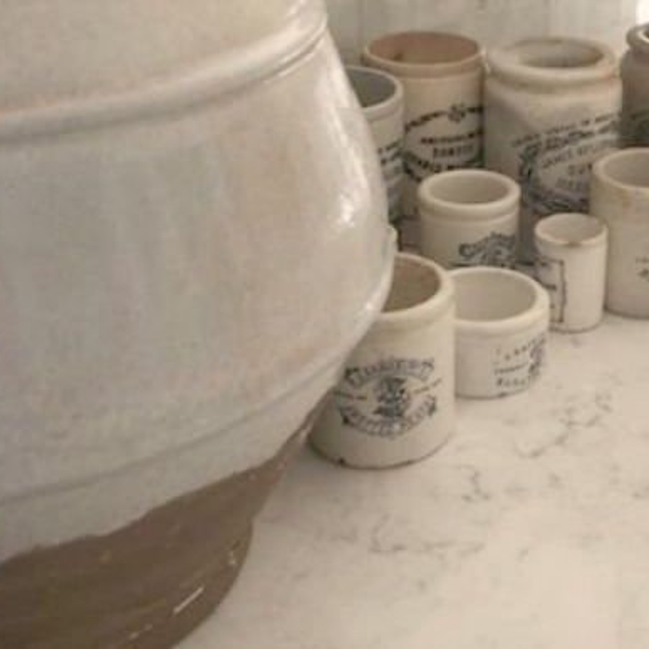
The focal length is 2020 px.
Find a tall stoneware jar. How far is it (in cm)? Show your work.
Pixel: (431, 108)
Edges: (415, 247), (433, 32)
Span in the image = sqrt((433 - 415)**2 + (247 - 32)**2) = 216 px
Real span ~ 12.1 cm
Depth = focal length * real span / span in the image = 2020 * 12.1 / 216 = 113.2 cm
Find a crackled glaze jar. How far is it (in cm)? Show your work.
Pixel: (550, 121)
Edges: (530, 257), (560, 37)
Span in the image = sqrt((560 - 530)**2 + (257 - 37)**2) = 222 px
Real span ~ 12.2 cm
Depth = focal length * real span / span in the image = 2020 * 12.2 / 222 = 111.0 cm
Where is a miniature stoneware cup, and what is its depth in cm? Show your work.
Pixel: (396, 376)
Edges: (361, 467), (438, 267)
Span in the image = sqrt((438 - 361)**2 + (467 - 267)**2) = 214 px
Real span ~ 10.1 cm
Depth = focal length * real span / span in the image = 2020 * 10.1 / 214 = 95.3 cm
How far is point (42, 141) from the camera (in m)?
0.725
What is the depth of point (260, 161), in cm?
77.4
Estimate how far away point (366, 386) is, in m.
0.945
